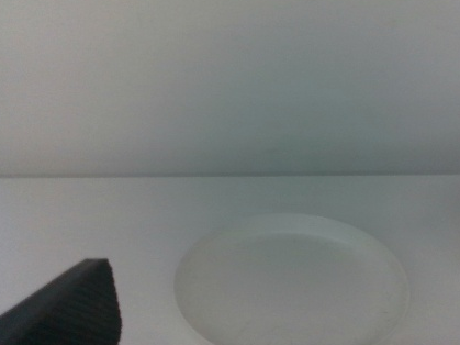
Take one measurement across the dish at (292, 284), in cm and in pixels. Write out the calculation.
Actual size ≈ 18.6 cm
Edges: (175, 287), (407, 287)
Size in pixels = 407 − 175 = 232 px
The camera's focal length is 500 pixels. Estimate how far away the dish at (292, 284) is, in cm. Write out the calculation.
Distance = focal length × actual size / size in pixels = 500 × 18.6 / 232 = 40.1 cm
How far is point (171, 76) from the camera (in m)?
0.589
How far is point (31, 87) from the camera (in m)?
0.580
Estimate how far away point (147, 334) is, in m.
0.357
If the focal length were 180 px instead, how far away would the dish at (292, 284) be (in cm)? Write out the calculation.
Distance = focal length × actual size / size in pixels = 180 × 18.6 / 232 = 14.4 cm
